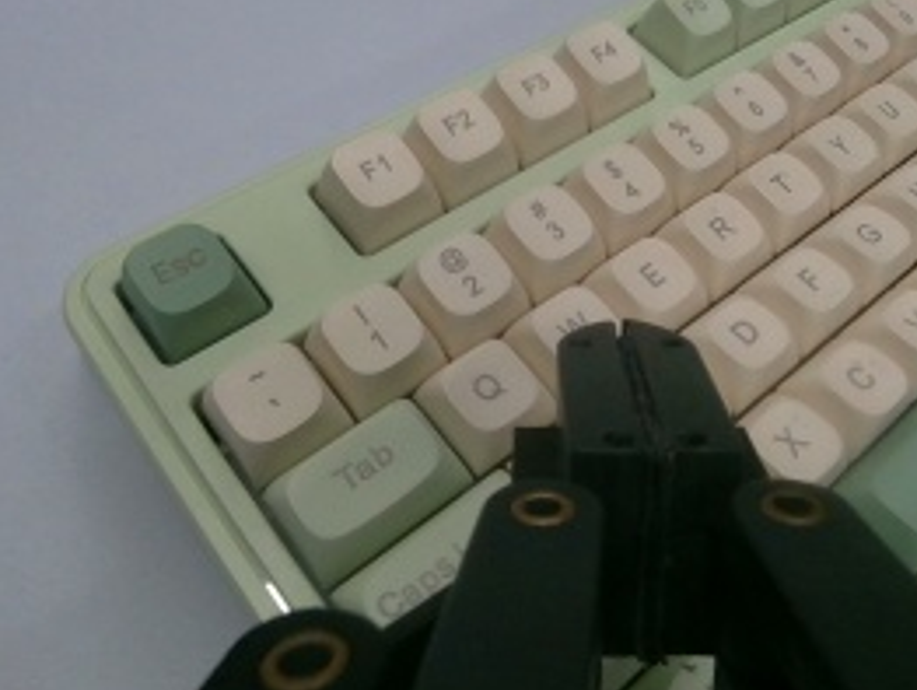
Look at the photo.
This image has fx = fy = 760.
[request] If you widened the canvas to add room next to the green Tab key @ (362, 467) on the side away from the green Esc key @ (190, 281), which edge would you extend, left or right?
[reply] right
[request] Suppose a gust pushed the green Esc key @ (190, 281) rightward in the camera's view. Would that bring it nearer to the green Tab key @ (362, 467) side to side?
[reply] yes
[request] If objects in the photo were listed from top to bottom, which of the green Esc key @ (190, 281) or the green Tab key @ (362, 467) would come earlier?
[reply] the green Esc key
